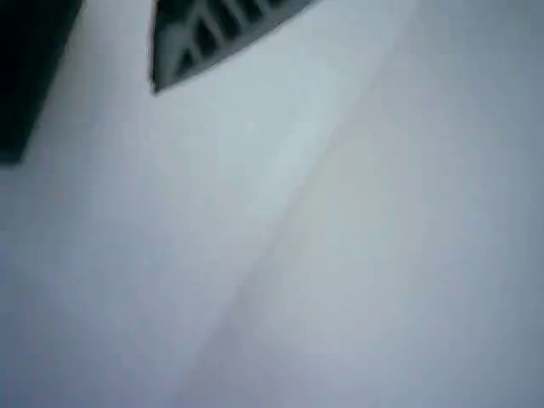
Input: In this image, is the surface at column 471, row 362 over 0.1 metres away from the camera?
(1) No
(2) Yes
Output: (2) Yes
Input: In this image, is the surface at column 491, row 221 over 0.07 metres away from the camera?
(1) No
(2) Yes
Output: (2) Yes
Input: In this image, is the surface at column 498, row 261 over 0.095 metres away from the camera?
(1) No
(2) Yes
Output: (2) Yes
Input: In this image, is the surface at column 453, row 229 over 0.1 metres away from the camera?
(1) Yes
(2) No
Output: (1) Yes
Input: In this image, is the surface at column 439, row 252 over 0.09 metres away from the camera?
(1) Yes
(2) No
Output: (1) Yes
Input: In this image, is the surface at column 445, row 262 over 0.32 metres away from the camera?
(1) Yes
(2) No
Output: (2) No
